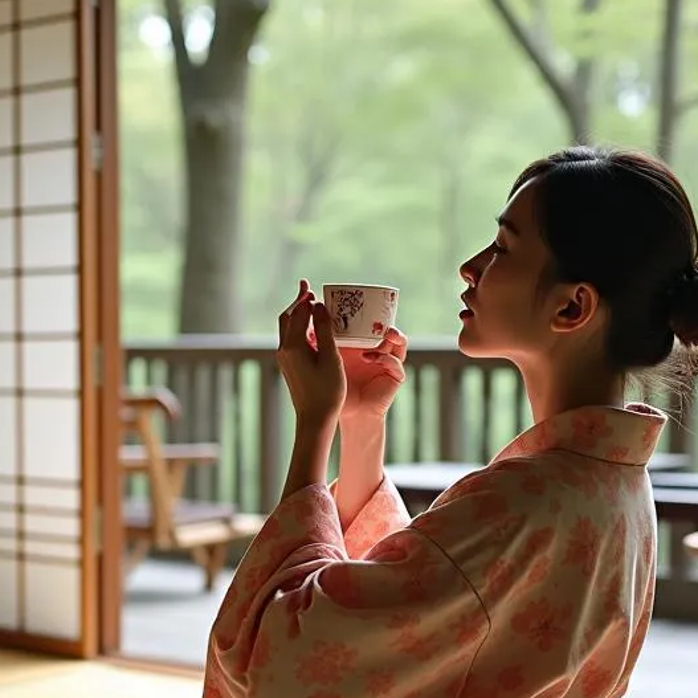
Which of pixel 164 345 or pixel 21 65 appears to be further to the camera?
pixel 164 345

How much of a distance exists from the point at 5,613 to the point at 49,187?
1.30m

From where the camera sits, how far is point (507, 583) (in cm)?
186

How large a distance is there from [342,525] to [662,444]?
431 cm

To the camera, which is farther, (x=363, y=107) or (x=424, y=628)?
(x=363, y=107)

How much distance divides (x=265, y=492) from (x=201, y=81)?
3709 mm

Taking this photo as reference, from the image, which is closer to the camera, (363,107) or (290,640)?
(290,640)

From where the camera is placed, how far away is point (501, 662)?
6.19 ft

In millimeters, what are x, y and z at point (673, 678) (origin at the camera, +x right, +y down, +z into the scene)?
(883, 899, 4642)

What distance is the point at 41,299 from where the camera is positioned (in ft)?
16.4

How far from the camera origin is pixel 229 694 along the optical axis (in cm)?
194

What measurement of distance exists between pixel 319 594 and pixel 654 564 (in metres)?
0.45

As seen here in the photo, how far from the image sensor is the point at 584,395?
2009 mm

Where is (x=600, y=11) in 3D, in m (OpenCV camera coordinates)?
(1.55, -2.08, 10.83)

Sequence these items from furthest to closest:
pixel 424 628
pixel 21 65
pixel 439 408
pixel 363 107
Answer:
pixel 363 107 > pixel 439 408 > pixel 21 65 > pixel 424 628

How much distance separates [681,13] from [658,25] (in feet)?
2.21

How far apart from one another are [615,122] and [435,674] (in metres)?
10.7

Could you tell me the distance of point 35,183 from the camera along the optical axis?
504cm

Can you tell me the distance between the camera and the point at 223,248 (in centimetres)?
982

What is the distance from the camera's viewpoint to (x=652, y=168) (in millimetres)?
1976

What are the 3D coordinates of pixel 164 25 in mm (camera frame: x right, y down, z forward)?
(-1450, -2534, 13443)

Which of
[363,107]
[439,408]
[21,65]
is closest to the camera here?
[21,65]

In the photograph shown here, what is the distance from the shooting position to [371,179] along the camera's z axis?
13403 mm
